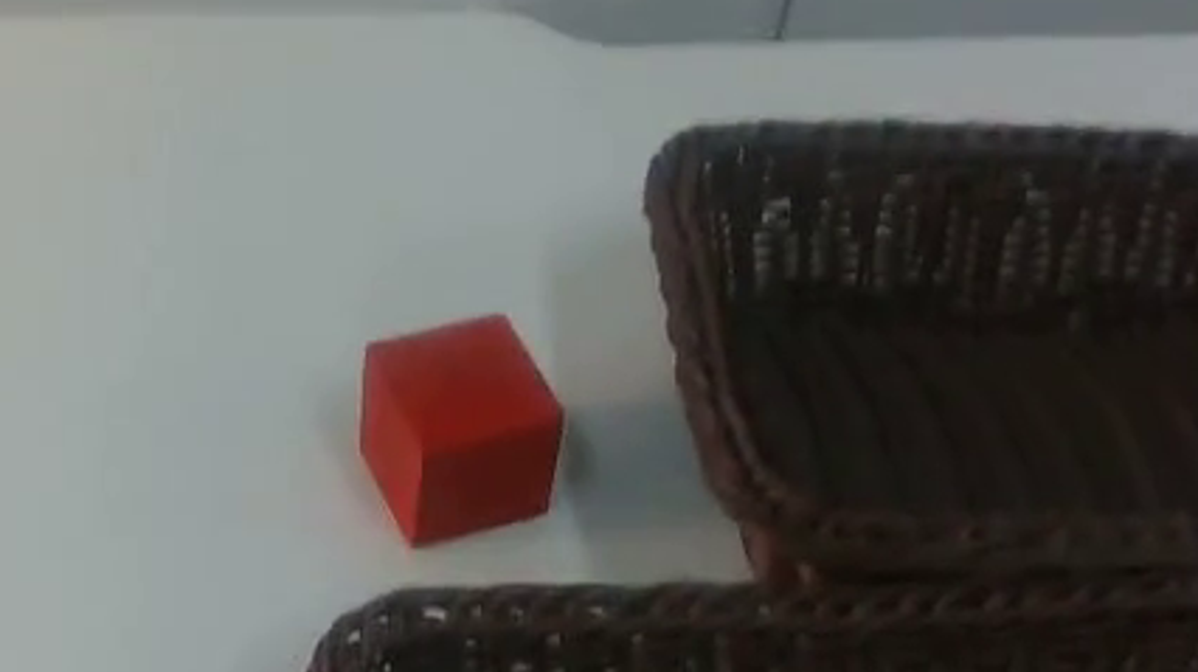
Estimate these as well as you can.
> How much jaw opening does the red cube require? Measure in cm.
around 6.7 cm
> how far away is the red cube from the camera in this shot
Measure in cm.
around 53.0 cm
